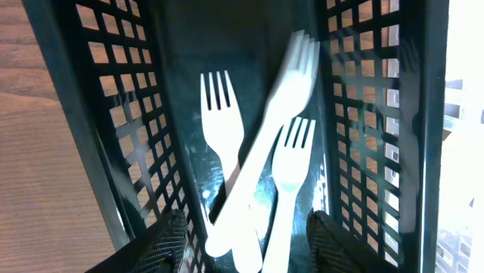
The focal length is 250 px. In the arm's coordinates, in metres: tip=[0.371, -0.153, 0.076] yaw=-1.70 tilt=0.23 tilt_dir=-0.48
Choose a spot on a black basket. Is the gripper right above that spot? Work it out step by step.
Black basket: at (130, 49)
Spot straight below the gripper: (234, 161)
Offset right in the image ≈ -0.051 m
Offset up in the image ≈ 0.067 m
Image right, in the arm's axes = (cos(yaw), sin(yaw)) = (cos(-1.70), sin(-1.70)) = (-0.129, -0.992)
Image up, in the arm's axes = (-sin(yaw), cos(yaw)) = (0.992, -0.129)
Move = offset right · image right + offset up · image up = -0.051 · (-0.129, -0.992) + 0.067 · (0.992, -0.129) = (0.073, 0.042) m
Target = tip + move = (0.371, -0.153) + (0.073, 0.042) = (0.444, -0.111) m
Length of the move = √(0.073² + 0.042²) = 0.084 m
Lined up (within 0.02 m)? 0.084 ≥ 0.02, so no
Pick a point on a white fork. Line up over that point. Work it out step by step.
White fork: at (290, 95)
Spot straight below the gripper: (234, 161)
Offset right in the image ≈ 0.034 m
Offset up in the image ≈ 0.044 m
Image right, in the arm's axes = (cos(yaw), sin(yaw)) = (cos(-1.70), sin(-1.70)) = (-0.129, -0.992)
Image up, in the arm's axes = (-sin(yaw), cos(yaw)) = (0.992, -0.129)
Move = offset right · image right + offset up · image up = 0.034 · (-0.129, -0.992) + 0.044 · (0.992, -0.129) = (0.039, -0.039) m
Target = tip + move = (0.371, -0.153) + (0.039, -0.039) = (0.410, -0.192) m
Length of the move = √(0.039² + (-0.039)²) = 0.055 m
Lined up before moving (within 0.02 m)? 0.055 ≥ 0.02, so no
